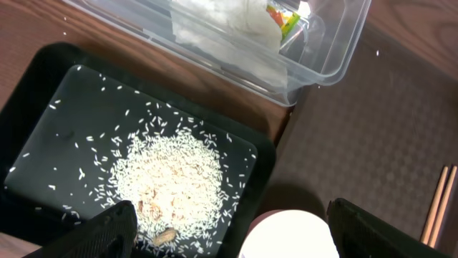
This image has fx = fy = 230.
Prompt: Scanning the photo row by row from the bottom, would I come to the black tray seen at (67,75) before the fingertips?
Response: no

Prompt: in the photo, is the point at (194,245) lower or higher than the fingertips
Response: lower

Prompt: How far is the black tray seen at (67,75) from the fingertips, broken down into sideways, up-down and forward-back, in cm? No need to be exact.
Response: 19 centimetres to the left, 1 centimetre up and 20 centimetres forward

